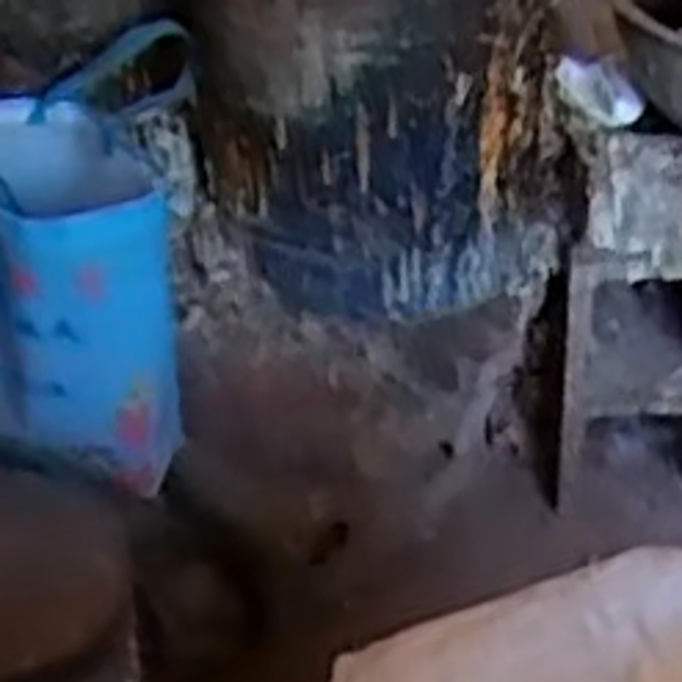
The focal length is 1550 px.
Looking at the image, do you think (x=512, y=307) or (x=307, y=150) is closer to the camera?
(x=307, y=150)

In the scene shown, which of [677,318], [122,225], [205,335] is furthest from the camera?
[677,318]

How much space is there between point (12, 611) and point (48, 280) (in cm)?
32.1

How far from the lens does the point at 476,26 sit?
1487 millimetres

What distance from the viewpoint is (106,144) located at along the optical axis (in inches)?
62.32

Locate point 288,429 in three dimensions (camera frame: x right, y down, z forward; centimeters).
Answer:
(-5.5, 9.3, 164.8)

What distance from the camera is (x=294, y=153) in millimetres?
1527

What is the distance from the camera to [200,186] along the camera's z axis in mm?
1709

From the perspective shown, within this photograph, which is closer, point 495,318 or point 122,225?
point 122,225

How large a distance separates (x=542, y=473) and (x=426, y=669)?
1.036m

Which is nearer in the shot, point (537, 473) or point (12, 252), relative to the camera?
point (12, 252)

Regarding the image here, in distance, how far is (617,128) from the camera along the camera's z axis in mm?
1718

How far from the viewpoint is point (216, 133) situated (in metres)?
1.579

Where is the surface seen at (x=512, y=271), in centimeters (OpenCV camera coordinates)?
(19.2, -7.8, 173.1)

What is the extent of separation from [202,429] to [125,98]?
359 millimetres

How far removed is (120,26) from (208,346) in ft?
1.133

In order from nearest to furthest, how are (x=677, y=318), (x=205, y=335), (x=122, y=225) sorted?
(x=122, y=225), (x=205, y=335), (x=677, y=318)

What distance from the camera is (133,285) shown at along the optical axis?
58.86 inches

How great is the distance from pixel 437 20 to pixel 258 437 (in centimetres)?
48.7

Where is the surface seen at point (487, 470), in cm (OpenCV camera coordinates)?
(18.4, 16.2, 195.4)

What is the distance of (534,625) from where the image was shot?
0.999 meters

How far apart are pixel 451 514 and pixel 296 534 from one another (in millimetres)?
313

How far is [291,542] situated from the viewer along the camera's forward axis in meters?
1.708
